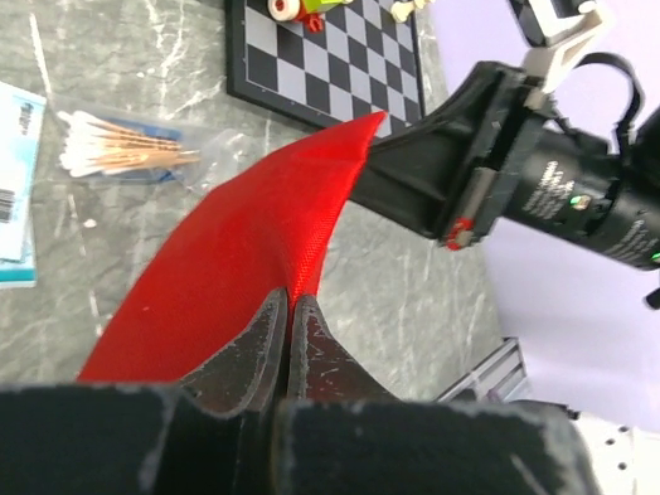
[request] Which lies at the greater depth: the spot at (106, 102) or the spot at (653, 268)?
(A) the spot at (653, 268)
(B) the spot at (106, 102)
[reply] (B)
[request] Identify the one closer to the camera: the spot at (174, 47) or the spot at (616, 183).
(A) the spot at (616, 183)
(B) the spot at (174, 47)
[reply] (A)
[request] nearer the camera? the spot at (382, 187) or the spot at (471, 396)
(A) the spot at (471, 396)
(B) the spot at (382, 187)
[reply] (B)
[request] What's the range from the camera to the spot at (610, 389)?
(A) 73 centimeters
(B) 35 centimeters
(C) 152 centimeters
[reply] (A)
